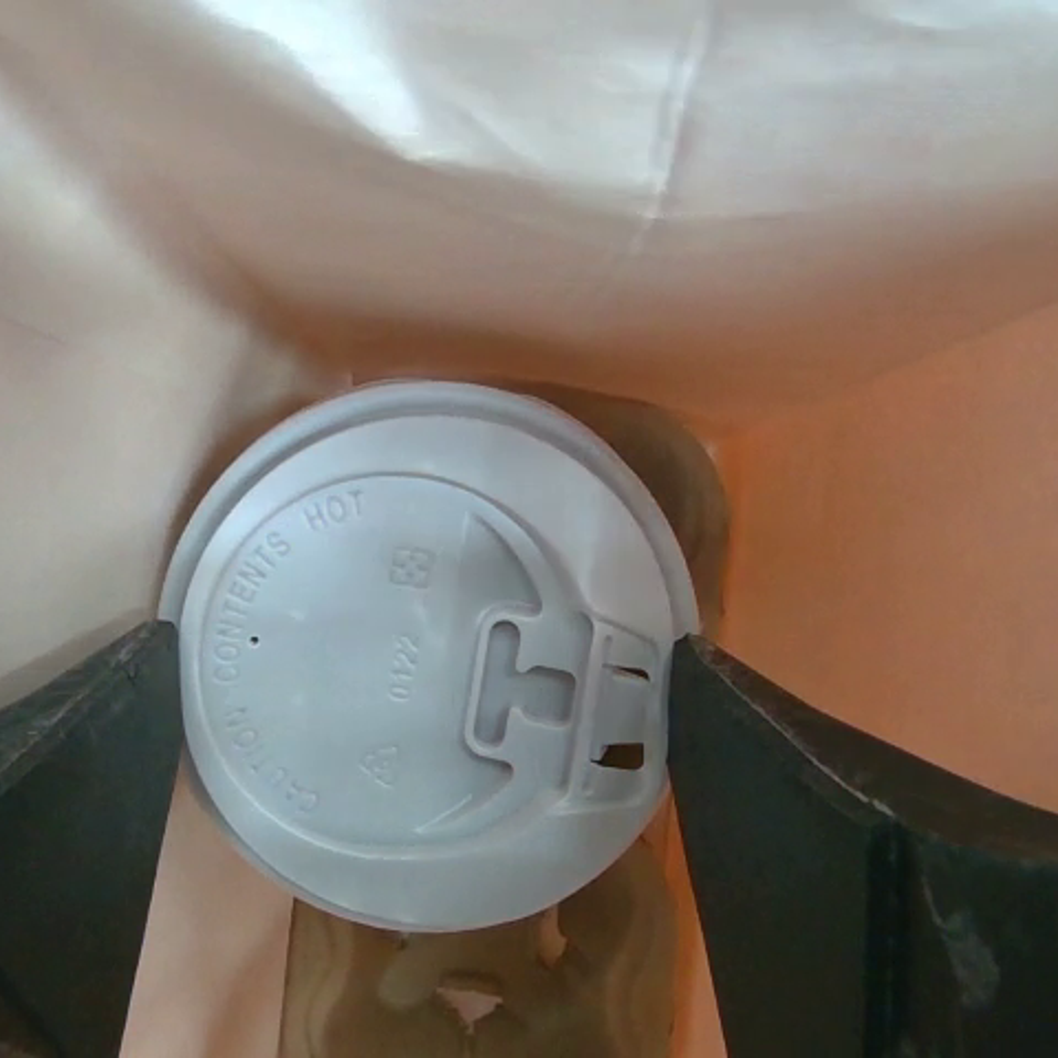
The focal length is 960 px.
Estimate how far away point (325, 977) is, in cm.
17.5
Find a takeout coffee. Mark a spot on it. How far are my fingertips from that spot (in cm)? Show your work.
Where the fingertips would meet: at (423, 657), depth ≈ 14.9 cm
Takeout coffee: at (369, 640), depth ≈ 14.3 cm
Ahead = object depth − fingertip depth = 14.3 − 14.9 = -0.6 cm
Right of the fingertips ≈ -0.8 cm
Down from the fingertips ≈ -0.3 cm
Distance = √(ahead² + right² + down²) = √((-0.6)² + (-0.8)² + (-0.3)²) = 1.0 cm
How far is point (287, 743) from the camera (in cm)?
14.4
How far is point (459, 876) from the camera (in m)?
0.14
